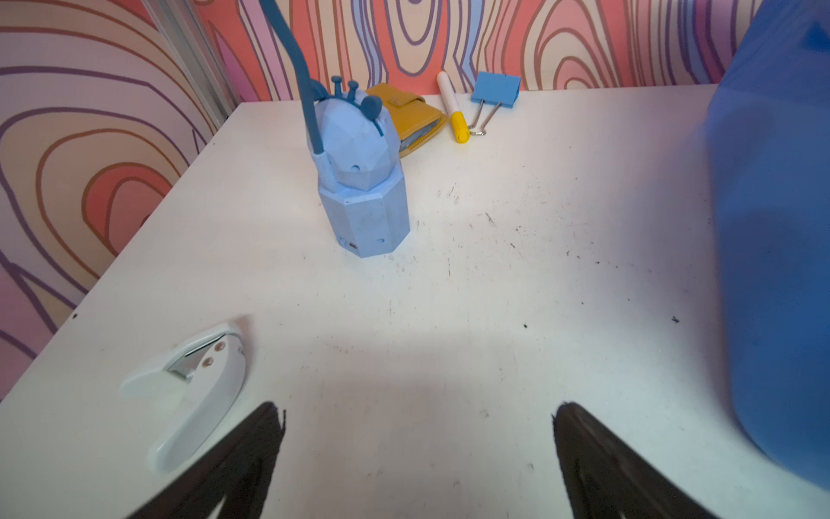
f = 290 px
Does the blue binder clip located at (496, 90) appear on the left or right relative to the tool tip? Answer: right
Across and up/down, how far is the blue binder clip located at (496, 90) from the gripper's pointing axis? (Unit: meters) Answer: 0.094 right / 0.096 up
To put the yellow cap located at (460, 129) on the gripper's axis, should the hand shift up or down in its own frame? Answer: up
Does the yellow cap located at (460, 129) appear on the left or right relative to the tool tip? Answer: right
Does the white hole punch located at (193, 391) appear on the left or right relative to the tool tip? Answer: left
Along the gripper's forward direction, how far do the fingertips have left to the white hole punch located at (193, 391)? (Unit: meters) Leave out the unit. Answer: 0.041
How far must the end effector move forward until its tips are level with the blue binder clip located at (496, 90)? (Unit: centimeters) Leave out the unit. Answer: 32.1
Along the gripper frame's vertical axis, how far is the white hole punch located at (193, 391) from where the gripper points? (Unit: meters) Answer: 0.038 down
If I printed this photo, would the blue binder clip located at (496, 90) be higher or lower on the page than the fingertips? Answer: higher
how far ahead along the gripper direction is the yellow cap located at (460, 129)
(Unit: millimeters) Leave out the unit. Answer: 257
